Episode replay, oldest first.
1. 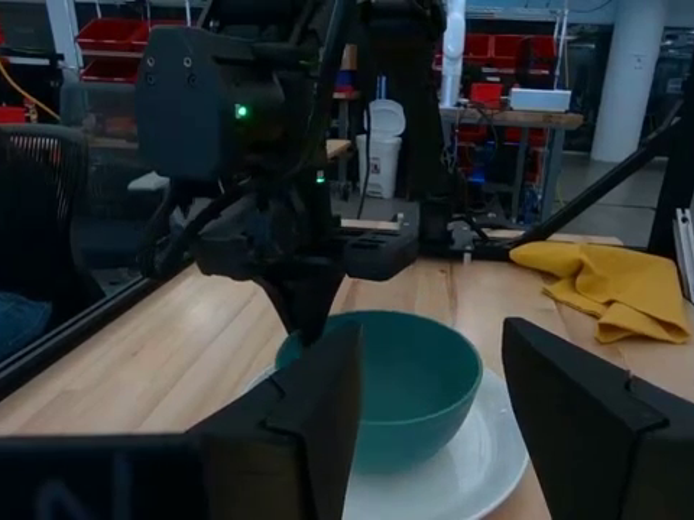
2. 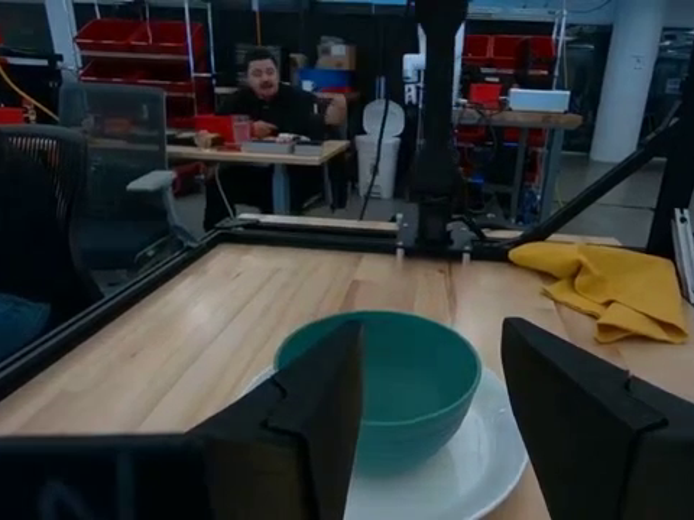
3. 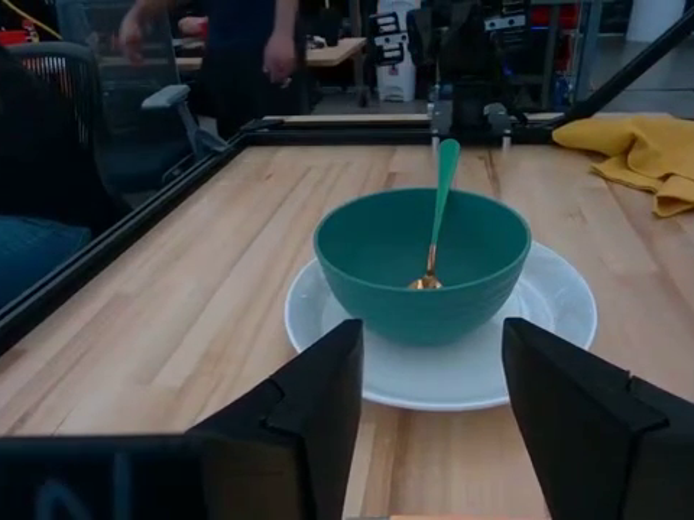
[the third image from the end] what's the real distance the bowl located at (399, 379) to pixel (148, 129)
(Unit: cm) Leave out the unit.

26.7

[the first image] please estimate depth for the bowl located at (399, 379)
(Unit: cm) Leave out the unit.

39.9

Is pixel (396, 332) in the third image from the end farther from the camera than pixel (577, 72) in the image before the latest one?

no

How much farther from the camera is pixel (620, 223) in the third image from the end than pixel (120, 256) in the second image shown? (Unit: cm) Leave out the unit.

135.3

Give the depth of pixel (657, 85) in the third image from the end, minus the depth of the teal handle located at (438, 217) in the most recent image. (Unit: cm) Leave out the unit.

421.9

